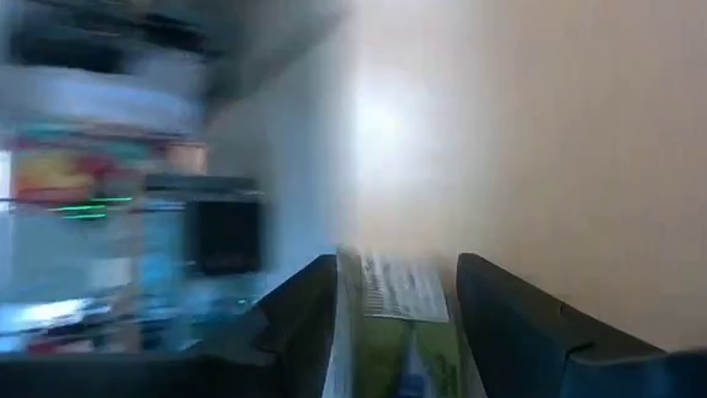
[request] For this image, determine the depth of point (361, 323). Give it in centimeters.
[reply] 10.7 centimeters.
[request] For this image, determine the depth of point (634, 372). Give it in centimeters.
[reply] 4.4 centimeters.
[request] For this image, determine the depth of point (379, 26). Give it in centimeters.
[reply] 15.9 centimeters.
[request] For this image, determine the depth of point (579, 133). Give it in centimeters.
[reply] 9.7 centimeters.
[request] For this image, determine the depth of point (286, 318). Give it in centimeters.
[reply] 6.8 centimeters.
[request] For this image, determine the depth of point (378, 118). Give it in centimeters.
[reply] 16.0 centimeters.
